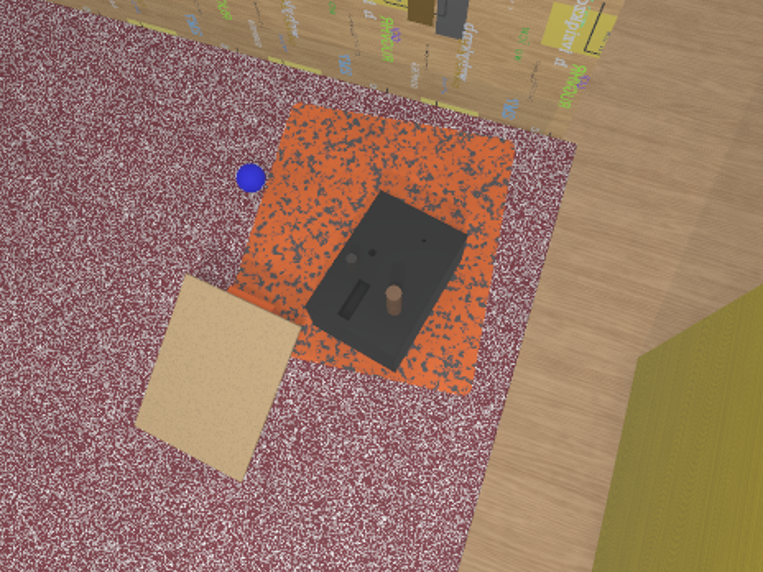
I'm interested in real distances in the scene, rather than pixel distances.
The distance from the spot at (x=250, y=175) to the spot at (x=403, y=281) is 0.240m.
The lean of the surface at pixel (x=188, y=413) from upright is 62 deg.
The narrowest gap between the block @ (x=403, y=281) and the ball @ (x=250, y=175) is 0.146m.
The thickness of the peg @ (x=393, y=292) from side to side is 0.015m.
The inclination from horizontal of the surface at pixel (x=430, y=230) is 1 deg.
